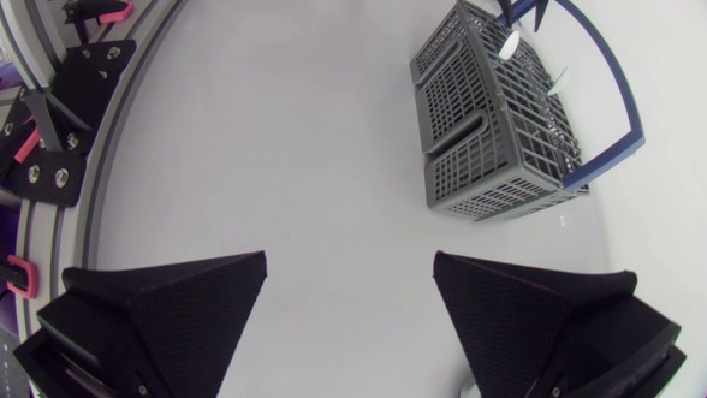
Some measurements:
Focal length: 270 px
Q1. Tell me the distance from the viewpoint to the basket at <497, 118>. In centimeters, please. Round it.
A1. Depth: 19 centimeters.

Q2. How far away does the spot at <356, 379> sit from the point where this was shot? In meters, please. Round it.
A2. Depth: 0.19 meters.

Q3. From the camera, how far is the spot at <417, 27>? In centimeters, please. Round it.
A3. 38 centimeters from the camera.

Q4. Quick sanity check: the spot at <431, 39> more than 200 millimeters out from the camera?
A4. Yes.

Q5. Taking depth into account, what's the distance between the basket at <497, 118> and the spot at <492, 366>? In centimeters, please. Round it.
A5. I'd say 18 centimeters.

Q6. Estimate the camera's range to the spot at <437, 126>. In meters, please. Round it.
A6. 0.27 meters from the camera.

